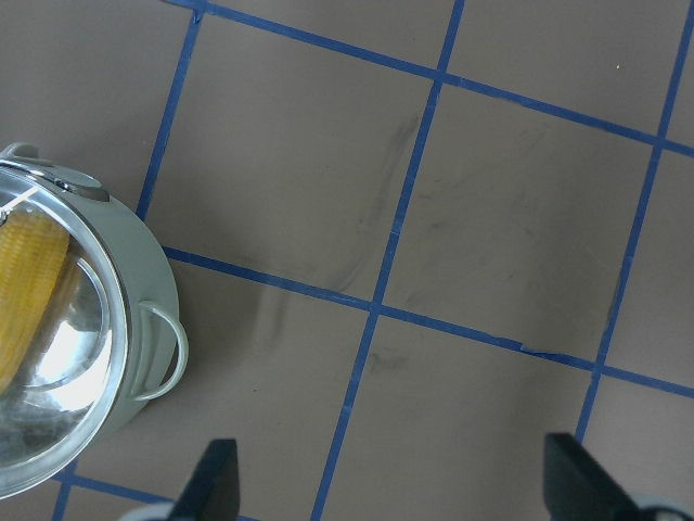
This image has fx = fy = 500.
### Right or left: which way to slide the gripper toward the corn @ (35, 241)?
left

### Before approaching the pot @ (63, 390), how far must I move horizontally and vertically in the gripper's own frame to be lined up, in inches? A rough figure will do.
left: 10 in and down: 3 in

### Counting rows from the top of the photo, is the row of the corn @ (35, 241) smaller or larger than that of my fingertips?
smaller

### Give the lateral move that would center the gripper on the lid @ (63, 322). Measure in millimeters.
left: 259 mm

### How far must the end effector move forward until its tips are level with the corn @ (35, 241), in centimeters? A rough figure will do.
24 cm

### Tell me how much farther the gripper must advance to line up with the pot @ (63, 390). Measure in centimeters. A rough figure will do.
25 cm

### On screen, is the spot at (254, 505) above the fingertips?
no

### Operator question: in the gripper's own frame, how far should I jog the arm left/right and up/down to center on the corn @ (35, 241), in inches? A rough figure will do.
left: 10 in and up: 2 in

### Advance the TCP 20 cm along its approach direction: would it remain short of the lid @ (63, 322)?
yes

